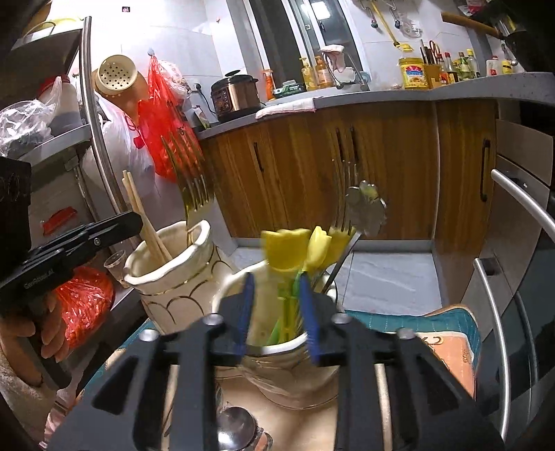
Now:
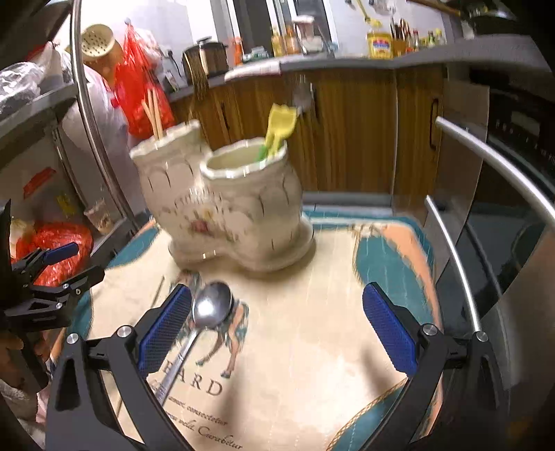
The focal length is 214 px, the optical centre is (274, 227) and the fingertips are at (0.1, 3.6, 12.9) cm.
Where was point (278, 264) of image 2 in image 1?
[311, 404]
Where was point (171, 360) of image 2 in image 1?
out of view
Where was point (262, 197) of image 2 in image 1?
[293, 370]
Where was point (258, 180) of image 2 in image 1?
[290, 357]
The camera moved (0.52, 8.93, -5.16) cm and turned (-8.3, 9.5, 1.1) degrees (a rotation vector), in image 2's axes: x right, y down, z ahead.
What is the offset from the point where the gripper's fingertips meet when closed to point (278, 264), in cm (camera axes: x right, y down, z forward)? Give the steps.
Match in image 1: (311, 404)
Lens distortion: too large to triangulate
Depth by eye ≈ 20.4 cm
Right of the camera = (x − centre x) × depth / focal length = (278 − 274) × 20.4 / 214 = 0.4 cm
Down from the camera = (y − centre y) × depth / focal length = (264 − 227) × 20.4 / 214 = 3.5 cm
Offset = (right, down, depth) − fingertips = (0.4, 3.5, 20.4) − (0.1, 3.6, 12.9) = (0.3, -0.1, 7.5) cm
Would closing now pinch that exact spot? no
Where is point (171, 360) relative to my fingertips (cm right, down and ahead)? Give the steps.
Match in image 1: out of view, so can't triangulate
Depth by eye ≈ 15.3 cm
Right of the camera ≈ -9.6 cm
Down from the camera ≈ 12.2 cm
Offset = (right, down, depth) − fingertips = (-9.6, 12.2, 15.3) − (0.1, 3.6, 12.9) = (-9.7, 8.6, 2.4) cm
Would closing now pinch that exact spot? no
